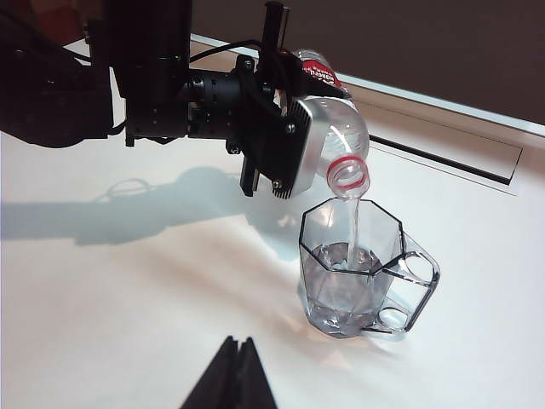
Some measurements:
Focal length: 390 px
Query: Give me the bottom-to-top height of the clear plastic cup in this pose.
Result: It stands 10.1 cm high.
